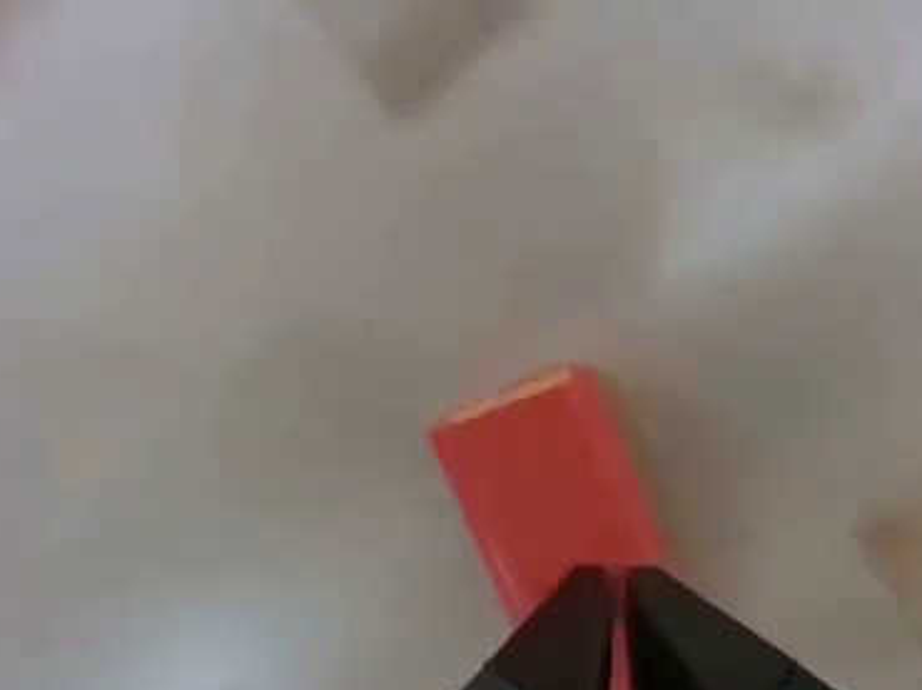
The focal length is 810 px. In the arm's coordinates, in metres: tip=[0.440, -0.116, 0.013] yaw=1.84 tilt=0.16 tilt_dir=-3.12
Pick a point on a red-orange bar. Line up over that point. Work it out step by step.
Red-orange bar: at (544, 486)
Spot straight below the gripper: (604, 550)
Offset right in the picture ≈ -0.010 m
Offset up in the picture ≈ 0.013 m
Picture right, in the arm's axes = (cos(yaw), sin(yaw)) = (cos(1.84), sin(1.84)) = (-0.266, 0.964)
Picture up, in the arm's axes = (-sin(yaw), cos(yaw)) = (-0.964, -0.266)
Move = offset right × picture right + offset up × picture up = -0.010 × (-0.266, 0.964) + 0.013 × (-0.964, -0.266) = (-0.010, -0.013) m
New position = tip + move = (0.440, -0.116) + (-0.010, -0.013) = (0.430, -0.129) m
Length of the move = √((-0.010)² + (-0.013)²) = 0.016 m
Lined up before moving (within 0.02 m)? 0.016 < 0.02, so yes
